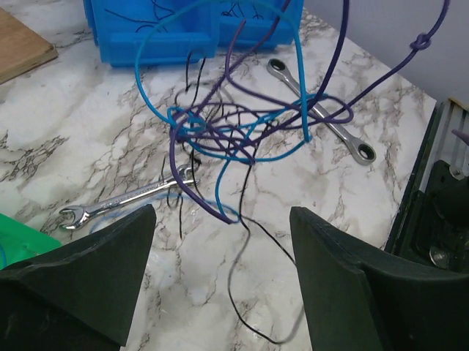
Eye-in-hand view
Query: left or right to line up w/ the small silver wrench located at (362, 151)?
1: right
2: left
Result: 1
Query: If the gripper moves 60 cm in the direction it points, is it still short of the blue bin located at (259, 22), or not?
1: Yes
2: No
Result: 2
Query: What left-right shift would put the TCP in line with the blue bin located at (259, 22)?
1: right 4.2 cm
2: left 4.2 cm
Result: 1
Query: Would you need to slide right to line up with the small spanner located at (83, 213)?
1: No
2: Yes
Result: 1
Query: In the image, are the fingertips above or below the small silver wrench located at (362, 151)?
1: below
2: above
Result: 1
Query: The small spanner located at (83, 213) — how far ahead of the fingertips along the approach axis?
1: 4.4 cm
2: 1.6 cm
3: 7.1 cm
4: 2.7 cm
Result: 3
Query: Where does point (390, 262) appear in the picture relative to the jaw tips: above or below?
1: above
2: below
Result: 2
